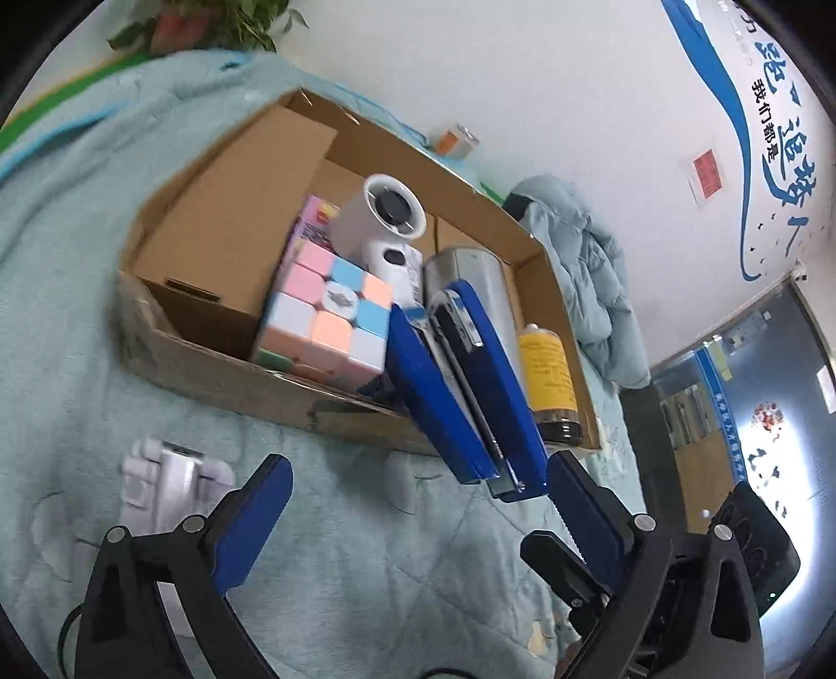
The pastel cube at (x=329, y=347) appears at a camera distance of 0.132 metres.
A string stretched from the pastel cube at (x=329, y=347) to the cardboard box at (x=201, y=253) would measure 0.092 metres.
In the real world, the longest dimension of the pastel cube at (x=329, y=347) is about 0.025 metres.
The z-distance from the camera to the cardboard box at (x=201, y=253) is 0.134 metres.
